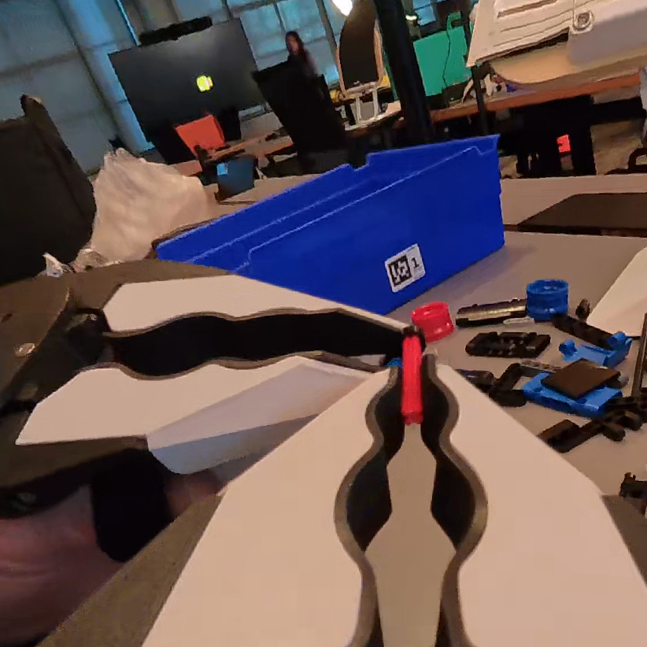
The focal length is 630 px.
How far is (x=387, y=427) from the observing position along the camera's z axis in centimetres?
11.6

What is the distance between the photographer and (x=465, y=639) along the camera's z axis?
66 millimetres

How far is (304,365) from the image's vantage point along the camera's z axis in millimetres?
161

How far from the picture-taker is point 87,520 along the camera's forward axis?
0.696 feet

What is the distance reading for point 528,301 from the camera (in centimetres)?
46.2

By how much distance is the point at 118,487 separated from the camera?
175 millimetres

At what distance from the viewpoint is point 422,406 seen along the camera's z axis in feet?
0.413
